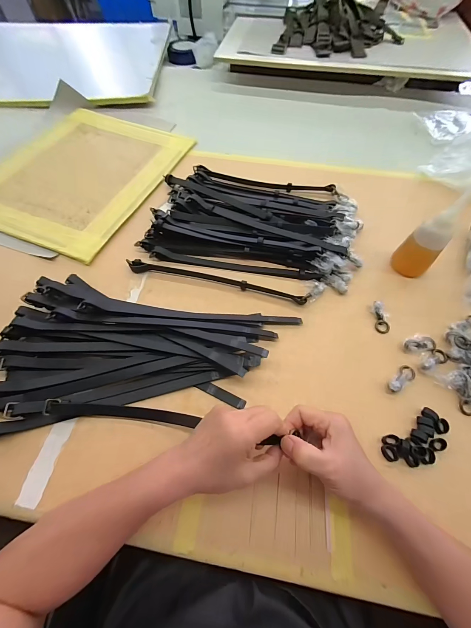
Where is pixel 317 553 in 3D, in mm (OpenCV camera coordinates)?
(93, 270, 302)

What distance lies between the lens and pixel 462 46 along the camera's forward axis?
96.9cm

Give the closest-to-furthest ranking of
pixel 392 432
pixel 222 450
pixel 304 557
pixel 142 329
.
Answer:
pixel 222 450, pixel 304 557, pixel 392 432, pixel 142 329

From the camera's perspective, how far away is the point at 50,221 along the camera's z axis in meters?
0.572

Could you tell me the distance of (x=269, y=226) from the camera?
1.794 feet

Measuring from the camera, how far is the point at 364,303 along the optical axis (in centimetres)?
47.8

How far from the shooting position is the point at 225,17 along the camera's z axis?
1.075 metres

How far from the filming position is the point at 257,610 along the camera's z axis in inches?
13.11

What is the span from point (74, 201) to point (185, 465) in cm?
62.2

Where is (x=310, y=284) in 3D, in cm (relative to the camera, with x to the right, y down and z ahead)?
(13.7, -5.5, 49.0)

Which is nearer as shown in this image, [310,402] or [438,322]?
[310,402]

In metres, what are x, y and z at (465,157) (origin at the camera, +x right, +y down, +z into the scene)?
(0.578, -0.395, 0.673)

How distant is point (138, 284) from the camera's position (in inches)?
19.70

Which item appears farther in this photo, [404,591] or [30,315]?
[30,315]

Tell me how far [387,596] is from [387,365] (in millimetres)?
271

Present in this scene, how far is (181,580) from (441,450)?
1.299ft

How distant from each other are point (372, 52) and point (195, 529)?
133.9 centimetres

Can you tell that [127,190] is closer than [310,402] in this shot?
No

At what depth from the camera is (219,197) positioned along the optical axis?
586 millimetres

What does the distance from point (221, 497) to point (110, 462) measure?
0.150 m

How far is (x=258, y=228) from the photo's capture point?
0.544m

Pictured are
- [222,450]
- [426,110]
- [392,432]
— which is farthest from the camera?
[426,110]

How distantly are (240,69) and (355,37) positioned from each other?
391 millimetres
